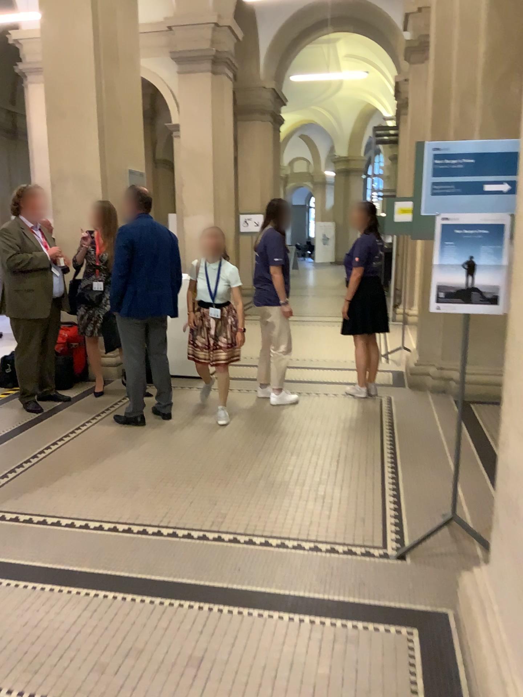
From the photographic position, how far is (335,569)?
2516 millimetres

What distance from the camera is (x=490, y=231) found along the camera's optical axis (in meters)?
2.40

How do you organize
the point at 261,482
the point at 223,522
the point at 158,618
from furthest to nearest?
the point at 261,482 → the point at 223,522 → the point at 158,618

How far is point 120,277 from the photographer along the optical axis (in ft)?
13.8

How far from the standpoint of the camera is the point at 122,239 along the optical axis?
4.18 meters

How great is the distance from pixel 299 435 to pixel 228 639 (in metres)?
2.17

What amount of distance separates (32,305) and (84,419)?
1002mm

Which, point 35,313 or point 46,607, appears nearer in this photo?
point 46,607

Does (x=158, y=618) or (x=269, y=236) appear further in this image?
(x=269, y=236)

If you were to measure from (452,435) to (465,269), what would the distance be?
2035 mm

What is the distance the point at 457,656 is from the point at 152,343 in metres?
3.09

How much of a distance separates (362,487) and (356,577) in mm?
903

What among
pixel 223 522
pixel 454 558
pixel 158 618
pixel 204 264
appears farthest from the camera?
pixel 204 264

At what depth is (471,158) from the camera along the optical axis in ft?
7.79

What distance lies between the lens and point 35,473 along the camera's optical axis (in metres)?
3.53

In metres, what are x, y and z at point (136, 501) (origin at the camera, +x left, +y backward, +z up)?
(0.67, -3.15, -0.87)

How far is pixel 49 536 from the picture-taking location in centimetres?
280

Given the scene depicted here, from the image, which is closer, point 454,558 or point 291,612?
point 291,612

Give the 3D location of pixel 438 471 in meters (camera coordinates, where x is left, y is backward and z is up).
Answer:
(-1.09, -3.56, -0.80)

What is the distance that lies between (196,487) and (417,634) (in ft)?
5.14

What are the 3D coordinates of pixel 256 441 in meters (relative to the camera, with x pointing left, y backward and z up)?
(0.03, -4.08, -0.70)

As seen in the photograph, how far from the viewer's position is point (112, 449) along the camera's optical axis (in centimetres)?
393

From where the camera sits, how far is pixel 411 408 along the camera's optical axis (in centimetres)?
475
